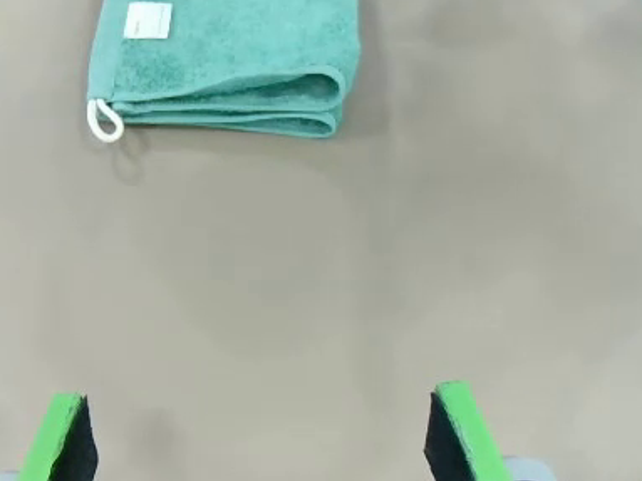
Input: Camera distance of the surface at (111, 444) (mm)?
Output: 305 mm
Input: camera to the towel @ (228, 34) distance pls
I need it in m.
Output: 0.401 m
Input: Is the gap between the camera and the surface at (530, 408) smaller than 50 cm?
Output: Yes
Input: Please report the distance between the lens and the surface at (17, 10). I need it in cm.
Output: 41.8 cm
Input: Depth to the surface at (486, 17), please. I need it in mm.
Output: 473 mm
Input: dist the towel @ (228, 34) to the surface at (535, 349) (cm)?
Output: 29.0 cm
